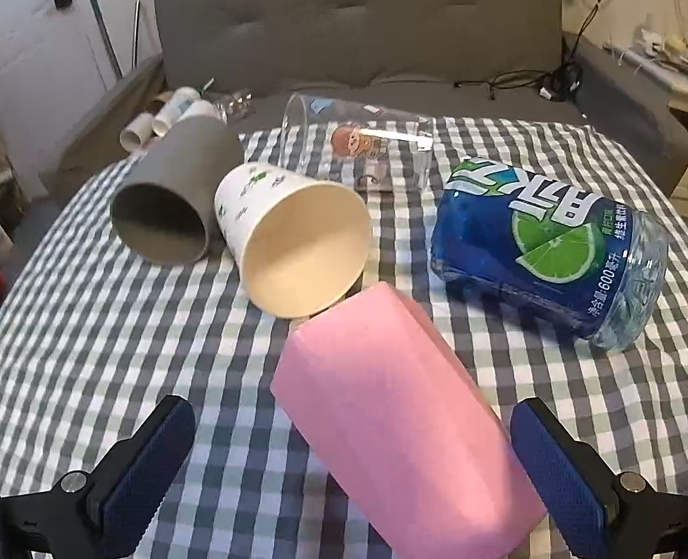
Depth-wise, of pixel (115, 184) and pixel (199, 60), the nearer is pixel (115, 184).
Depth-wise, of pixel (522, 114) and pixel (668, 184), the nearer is pixel (668, 184).
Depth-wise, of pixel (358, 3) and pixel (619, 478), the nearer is pixel (619, 478).
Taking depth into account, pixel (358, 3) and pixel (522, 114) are 514 millimeters apart.
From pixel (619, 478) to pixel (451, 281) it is 144 millimeters.
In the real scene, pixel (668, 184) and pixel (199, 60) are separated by 1233 millimeters, point to point.
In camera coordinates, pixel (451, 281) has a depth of 198 millimeters.
